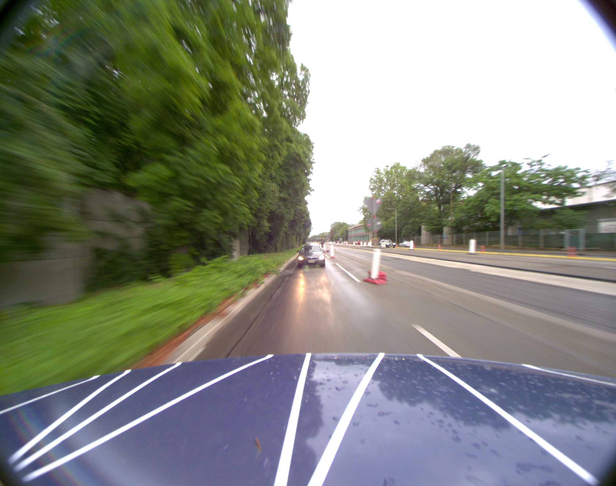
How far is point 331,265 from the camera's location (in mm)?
15602

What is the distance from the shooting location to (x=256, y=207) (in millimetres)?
14966

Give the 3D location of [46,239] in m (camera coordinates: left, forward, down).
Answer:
(5.59, 4.61, -0.14)

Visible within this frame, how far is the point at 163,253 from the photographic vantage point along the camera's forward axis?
11.2m

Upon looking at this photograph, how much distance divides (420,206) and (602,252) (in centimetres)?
4560

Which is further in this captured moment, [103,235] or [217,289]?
[103,235]

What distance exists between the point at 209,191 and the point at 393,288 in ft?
24.7

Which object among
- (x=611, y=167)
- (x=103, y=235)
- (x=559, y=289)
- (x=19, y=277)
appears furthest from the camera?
(x=611, y=167)

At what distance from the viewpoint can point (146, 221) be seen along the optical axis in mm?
10990

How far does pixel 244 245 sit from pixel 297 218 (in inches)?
474

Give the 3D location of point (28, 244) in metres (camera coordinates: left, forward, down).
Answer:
(5.90, 4.54, -0.01)

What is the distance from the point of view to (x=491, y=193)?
2992 centimetres

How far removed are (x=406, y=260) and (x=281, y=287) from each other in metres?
13.2

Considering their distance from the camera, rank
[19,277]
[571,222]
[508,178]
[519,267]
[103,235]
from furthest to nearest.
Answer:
[508,178] > [571,222] > [519,267] > [103,235] > [19,277]

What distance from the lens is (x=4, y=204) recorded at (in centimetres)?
461

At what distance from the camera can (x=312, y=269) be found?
1401 centimetres

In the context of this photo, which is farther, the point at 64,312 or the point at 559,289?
the point at 559,289

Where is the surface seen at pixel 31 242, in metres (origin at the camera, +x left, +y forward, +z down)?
(5.84, 4.55, -0.06)

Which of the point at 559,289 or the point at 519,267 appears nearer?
the point at 559,289

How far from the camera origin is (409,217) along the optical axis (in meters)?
65.4

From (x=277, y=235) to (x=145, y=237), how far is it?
17.0 meters

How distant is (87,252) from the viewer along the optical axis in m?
8.89

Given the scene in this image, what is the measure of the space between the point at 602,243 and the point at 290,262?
28.9 m
